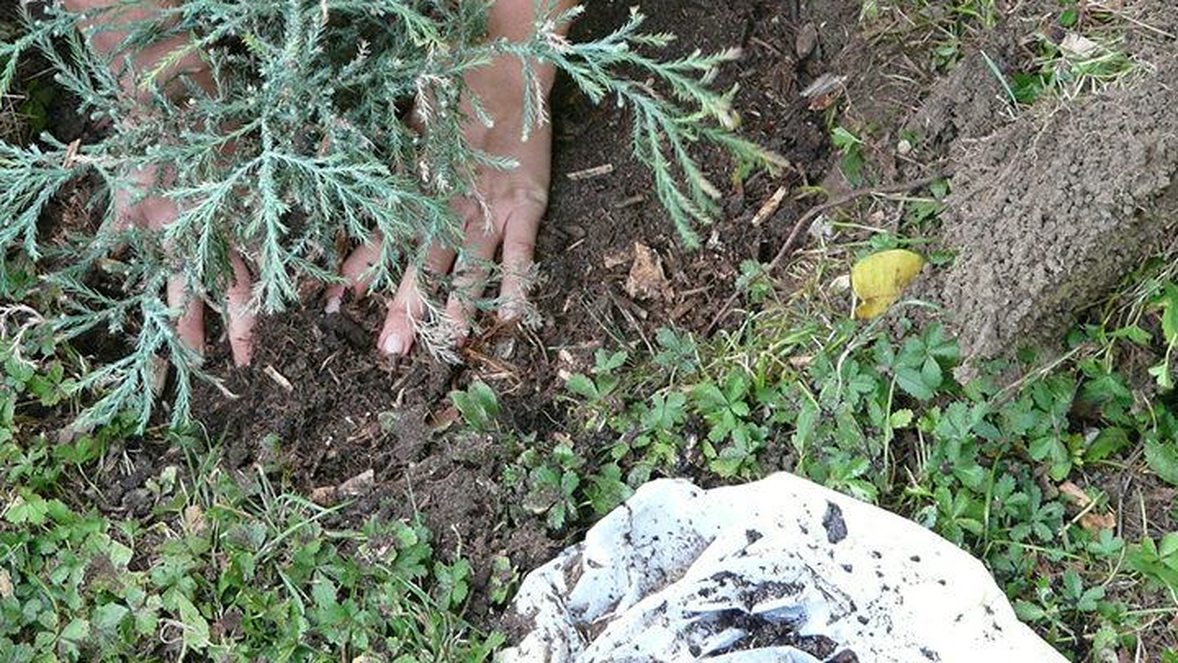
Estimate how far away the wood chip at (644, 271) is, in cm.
233.4
